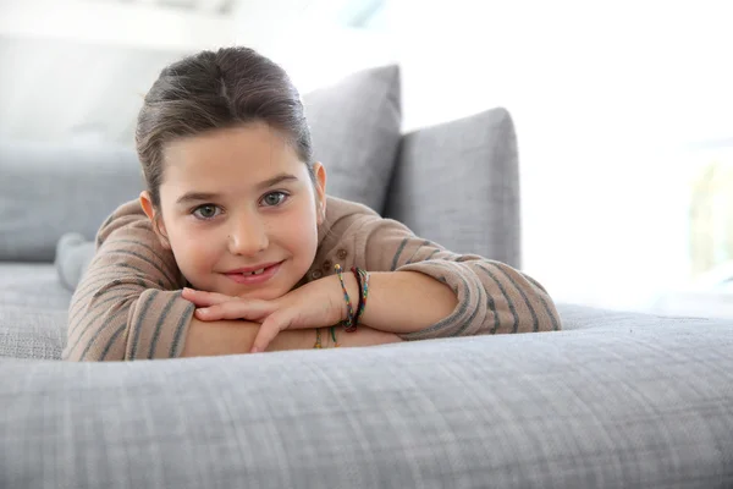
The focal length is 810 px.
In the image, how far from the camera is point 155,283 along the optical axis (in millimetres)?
1039

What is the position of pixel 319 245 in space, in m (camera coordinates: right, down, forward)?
(-0.07, 0.00, 1.19)

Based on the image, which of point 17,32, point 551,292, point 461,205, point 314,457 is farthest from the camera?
point 17,32

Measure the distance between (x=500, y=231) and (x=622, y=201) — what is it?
48.9 inches

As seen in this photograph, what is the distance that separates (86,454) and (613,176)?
7.74ft

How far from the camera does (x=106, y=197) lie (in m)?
2.61

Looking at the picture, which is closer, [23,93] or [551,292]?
[551,292]

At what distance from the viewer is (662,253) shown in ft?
8.39

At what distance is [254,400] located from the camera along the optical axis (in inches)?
21.1

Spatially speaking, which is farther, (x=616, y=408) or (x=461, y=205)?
(x=461, y=205)

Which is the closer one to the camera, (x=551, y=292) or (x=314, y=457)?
(x=314, y=457)

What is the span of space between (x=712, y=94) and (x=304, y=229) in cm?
156

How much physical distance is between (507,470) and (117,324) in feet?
1.53

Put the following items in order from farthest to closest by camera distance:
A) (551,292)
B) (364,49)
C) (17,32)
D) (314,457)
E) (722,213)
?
(17,32) → (364,49) → (551,292) → (722,213) → (314,457)

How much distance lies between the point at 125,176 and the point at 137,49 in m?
3.07

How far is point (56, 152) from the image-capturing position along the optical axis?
2.67 metres

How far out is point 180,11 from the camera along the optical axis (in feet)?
18.1

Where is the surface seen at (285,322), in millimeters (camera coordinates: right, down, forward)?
(-86, 82, 862)

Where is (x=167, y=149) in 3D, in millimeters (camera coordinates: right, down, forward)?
(-244, -116, 998)

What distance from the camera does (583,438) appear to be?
22.0 inches

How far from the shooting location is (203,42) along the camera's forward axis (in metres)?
5.61

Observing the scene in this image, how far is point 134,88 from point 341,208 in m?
4.73

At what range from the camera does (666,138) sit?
2.34m
